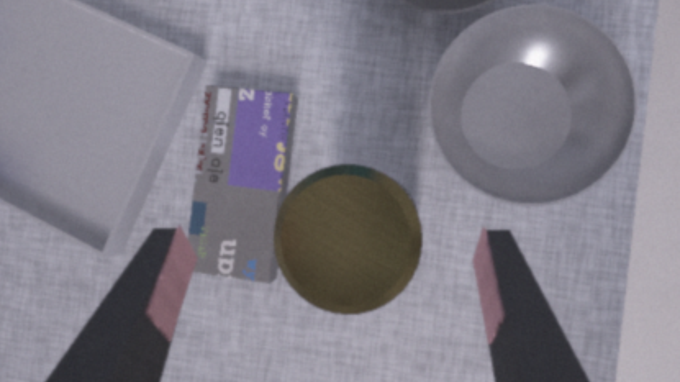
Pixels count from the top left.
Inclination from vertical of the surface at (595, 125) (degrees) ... 39
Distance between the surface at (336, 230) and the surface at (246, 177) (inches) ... 6
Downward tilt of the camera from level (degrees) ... 81
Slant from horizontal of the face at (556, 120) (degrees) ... 0
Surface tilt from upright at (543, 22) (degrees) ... 23
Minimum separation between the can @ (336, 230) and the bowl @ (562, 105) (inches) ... 1
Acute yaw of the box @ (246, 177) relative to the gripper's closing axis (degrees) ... 83
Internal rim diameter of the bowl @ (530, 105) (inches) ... 4
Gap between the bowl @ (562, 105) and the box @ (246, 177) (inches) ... 3
